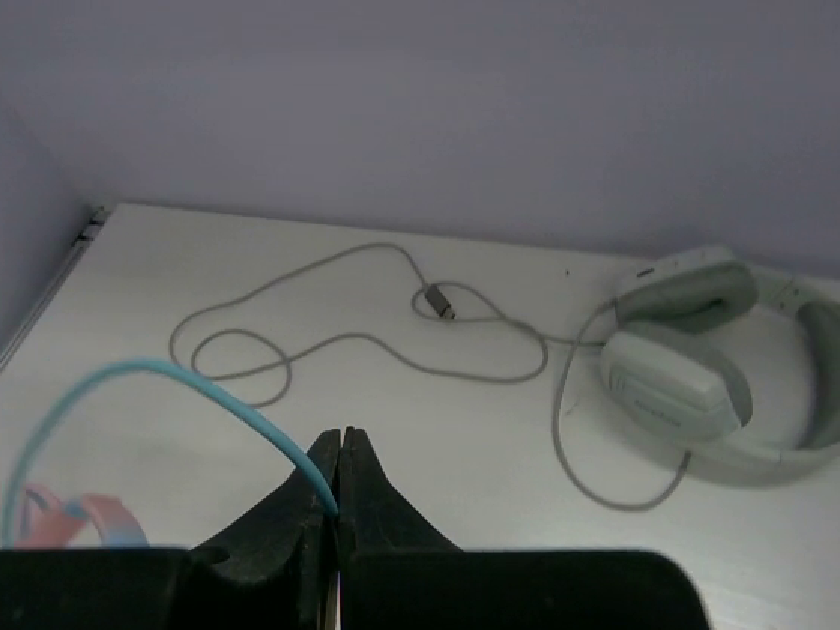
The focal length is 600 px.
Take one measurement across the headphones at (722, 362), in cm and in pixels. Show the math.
Physical span: about 17.3 cm
Edges: (722, 247), (722, 462)
Apparent span = 462 - 247 = 215 px
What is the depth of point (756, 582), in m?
0.435
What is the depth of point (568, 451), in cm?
51.8
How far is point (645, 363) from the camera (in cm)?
45.6
